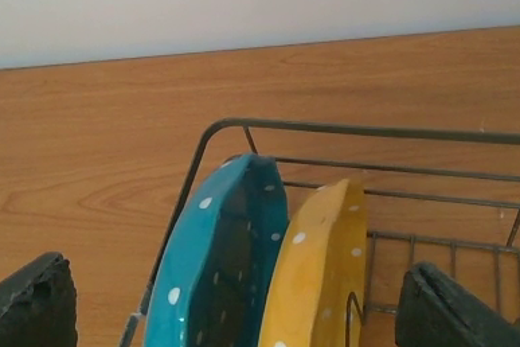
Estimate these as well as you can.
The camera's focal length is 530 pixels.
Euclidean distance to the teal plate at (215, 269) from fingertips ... 17.5 cm
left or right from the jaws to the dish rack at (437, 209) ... right
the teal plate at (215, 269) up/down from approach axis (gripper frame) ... down by 12.4 cm
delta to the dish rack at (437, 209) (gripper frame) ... right by 16.3 cm, then down by 20.6 cm, then forward by 27.0 cm
